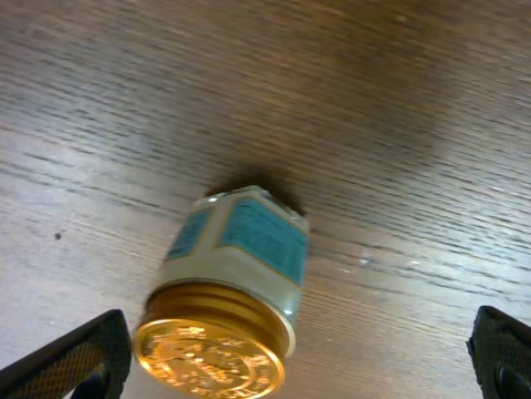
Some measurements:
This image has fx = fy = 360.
lateral correction for the container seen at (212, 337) ... 0.020 m to the left.
depth of the container ... 0.082 m.
